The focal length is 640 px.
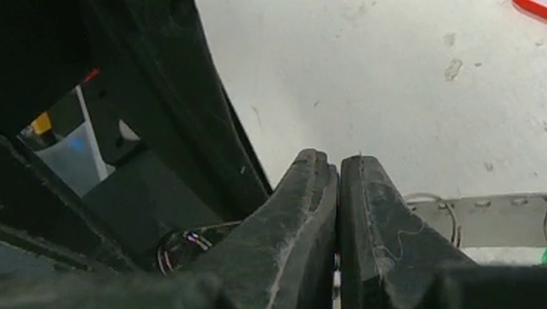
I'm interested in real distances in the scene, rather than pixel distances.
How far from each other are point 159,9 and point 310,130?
0.620 feet

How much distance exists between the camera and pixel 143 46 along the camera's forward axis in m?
0.15

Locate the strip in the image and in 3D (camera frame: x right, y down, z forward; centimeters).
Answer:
(528, 224), at (10.6, 2.9, 25.9)

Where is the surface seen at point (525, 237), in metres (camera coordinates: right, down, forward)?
(0.104, 0.035, 0.259)

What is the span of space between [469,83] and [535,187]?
0.06 meters

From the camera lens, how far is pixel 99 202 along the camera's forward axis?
0.39m

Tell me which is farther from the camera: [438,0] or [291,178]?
[438,0]

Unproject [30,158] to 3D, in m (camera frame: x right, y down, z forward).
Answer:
(-0.052, 0.000, 0.147)

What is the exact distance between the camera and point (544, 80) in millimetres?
271

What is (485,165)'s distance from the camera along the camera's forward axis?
0.28m

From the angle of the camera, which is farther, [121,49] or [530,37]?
[530,37]

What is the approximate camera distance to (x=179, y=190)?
359mm

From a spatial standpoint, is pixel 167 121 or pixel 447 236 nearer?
pixel 167 121

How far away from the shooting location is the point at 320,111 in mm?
330

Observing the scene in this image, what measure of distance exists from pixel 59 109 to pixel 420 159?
252mm

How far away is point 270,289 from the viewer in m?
0.07

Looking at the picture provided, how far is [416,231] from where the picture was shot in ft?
0.31

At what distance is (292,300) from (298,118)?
0.873ft
